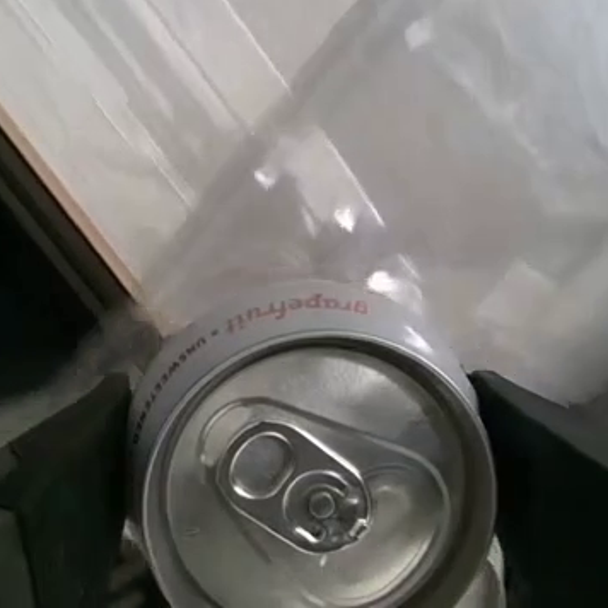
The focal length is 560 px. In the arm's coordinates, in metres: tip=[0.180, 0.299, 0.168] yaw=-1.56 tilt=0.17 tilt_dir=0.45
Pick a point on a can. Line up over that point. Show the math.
Can: pixel (315, 473)
Spot straight below the gripper: (302, 398)
Error right in the image ≈ 0.002 m
Error up in the image ≈ -0.003 m
Image right, in the arm's axes = (cos(yaw), sin(yaw)) = (cos(-1.56), sin(-1.56)) = (0.011, -1.000)
Image up, in the arm's axes = (-sin(yaw), cos(yaw)) = (1.000, 0.011)
Move = error right × image right + error up × image up = 0.002 × (0.011, -1.000) + (-0.003) × (1.000, 0.011) = (-0.003, -0.002) m
New position = tip + move = (0.180, 0.299) + (-0.003, -0.002) = (0.177, 0.297) m
Distance to move = √((-0.003)² + (-0.002)²) = 0.004 m
Lined up before the move (within 0.02 m)? 0.004 < 0.02, so yes
